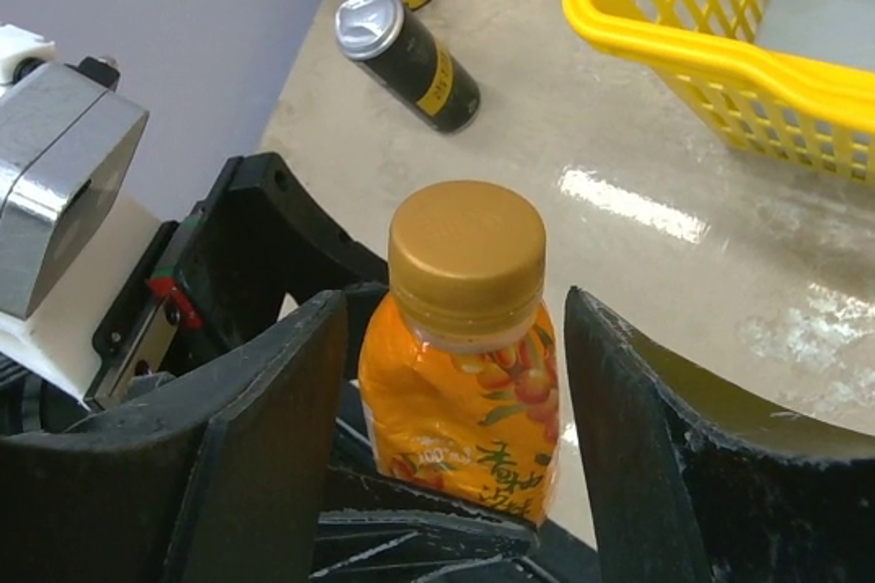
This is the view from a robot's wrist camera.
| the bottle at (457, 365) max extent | 4 inches |
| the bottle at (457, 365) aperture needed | 2 inches |
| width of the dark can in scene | 2 inches |
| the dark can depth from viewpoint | 17 inches |
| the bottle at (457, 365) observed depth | 6 inches |
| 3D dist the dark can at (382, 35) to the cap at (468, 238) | 13 inches |
